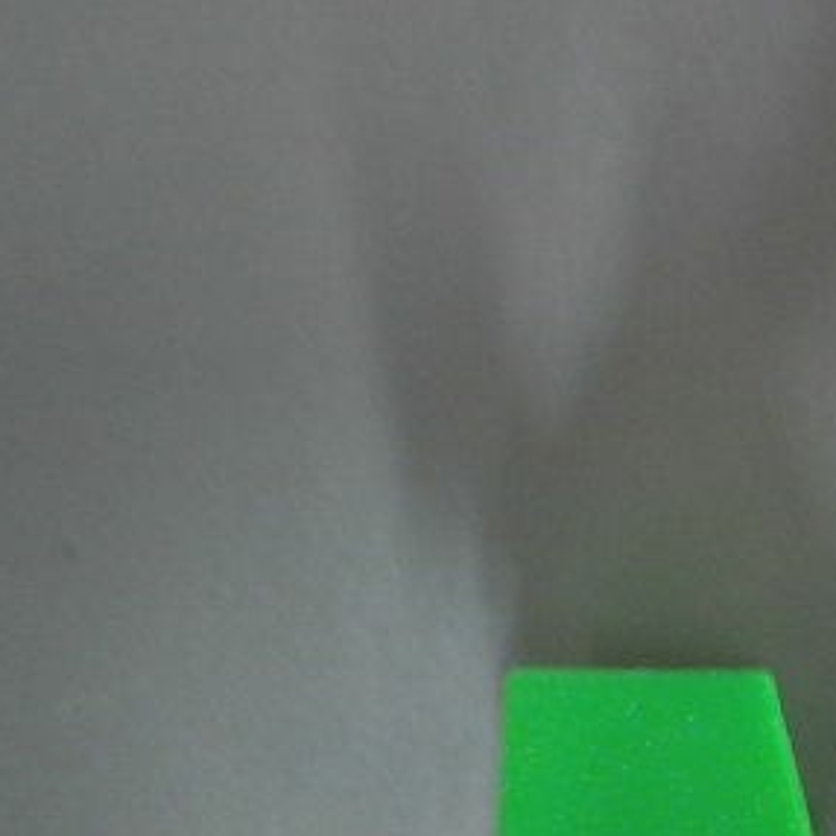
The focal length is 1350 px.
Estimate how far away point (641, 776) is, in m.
0.139
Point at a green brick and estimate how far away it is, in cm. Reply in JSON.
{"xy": [656, 814], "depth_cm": 13.4}
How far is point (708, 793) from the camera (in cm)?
13.6
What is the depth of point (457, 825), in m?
0.175
